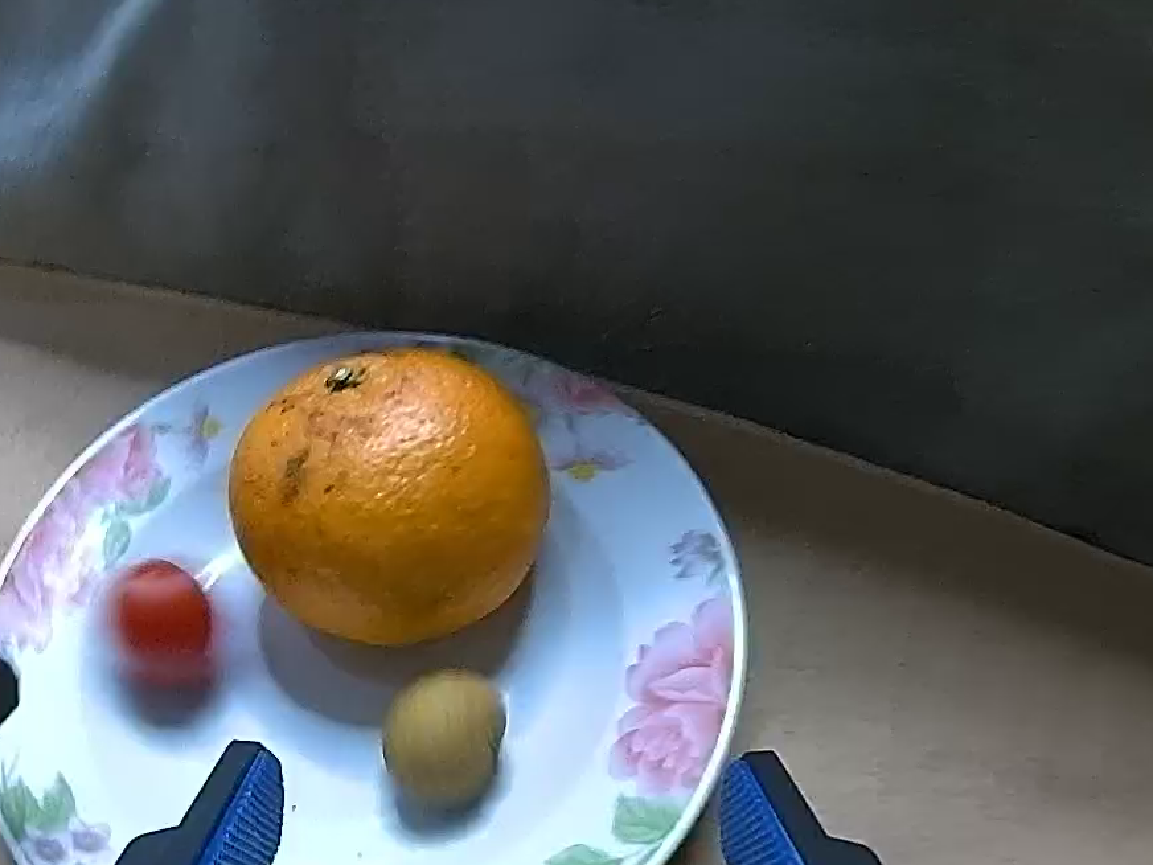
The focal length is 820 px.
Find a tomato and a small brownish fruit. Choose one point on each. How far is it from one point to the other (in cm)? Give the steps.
Tomato: at (161, 618), depth ≈ 17.0 cm
Small brownish fruit: at (446, 737), depth ≈ 15.9 cm
Gap in the image plane ≈ 6.8 cm
Depth gap = 17.0 - 15.9 = 1.1 cm
Distance = √(gap in the image plane² + depth gap²) = √(6.8² + 1.1²) = 6.9 cm
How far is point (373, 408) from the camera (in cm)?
16.5
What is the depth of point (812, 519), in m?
0.202
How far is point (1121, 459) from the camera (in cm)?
16.6
